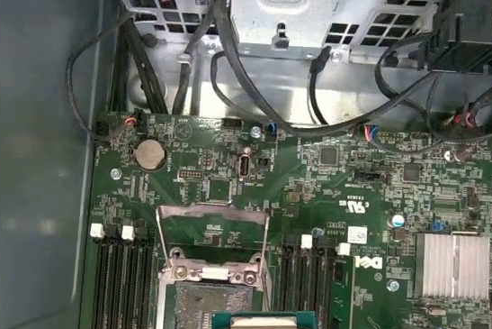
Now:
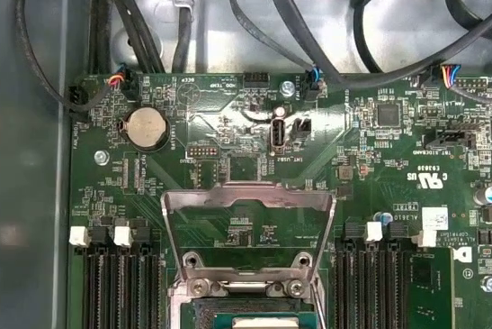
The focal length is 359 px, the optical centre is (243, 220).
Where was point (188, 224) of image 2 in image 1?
[176, 227]
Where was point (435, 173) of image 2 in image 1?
[360, 201]
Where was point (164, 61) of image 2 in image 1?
[167, 102]
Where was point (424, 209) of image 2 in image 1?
[349, 227]
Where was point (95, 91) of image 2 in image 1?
[114, 124]
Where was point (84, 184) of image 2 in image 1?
[102, 192]
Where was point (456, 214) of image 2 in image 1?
[373, 233]
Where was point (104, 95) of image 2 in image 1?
[121, 130]
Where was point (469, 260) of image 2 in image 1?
[380, 267]
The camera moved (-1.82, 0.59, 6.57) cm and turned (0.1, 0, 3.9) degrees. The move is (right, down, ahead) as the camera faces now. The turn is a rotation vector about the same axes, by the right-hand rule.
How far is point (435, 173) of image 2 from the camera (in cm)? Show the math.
Match in image 1: (360, 201)
Lens distortion: small
Without the rotation = (360, 201) rotated by (-0.1, 0, -3.9) degrees = (358, 194)
Parallax in x = 358 - 435 = -77 px
Pixels from centre = 358 - 243 = 115 px
Depth = (focal length * move right - pixels from centre * move ahead) / parallax = (359 * (-1.82) - 115 * 6.57) / (-77) = (-653.38 - 755.55) / (-77) = -1408.93 / (-77) = 18.3 cm
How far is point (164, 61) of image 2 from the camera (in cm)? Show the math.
Match in image 1: (167, 102)
Lens distortion: small
Without the rotation = (167, 102) rotated by (-0.1, 0, -3.9) degrees = (159, 108)
Parallax in y = 108 - 61 = 47 px
Pixels from centre = 108 - 220 = -112 px
Depth = (focal length * move down - pixels from centre * move ahead) / parallax = (359 * 0.59 - (-112) * 6.57) / 47 = (211.81 - (-735.84)) / 47 = 947.65 / 47 = 20.2 cm
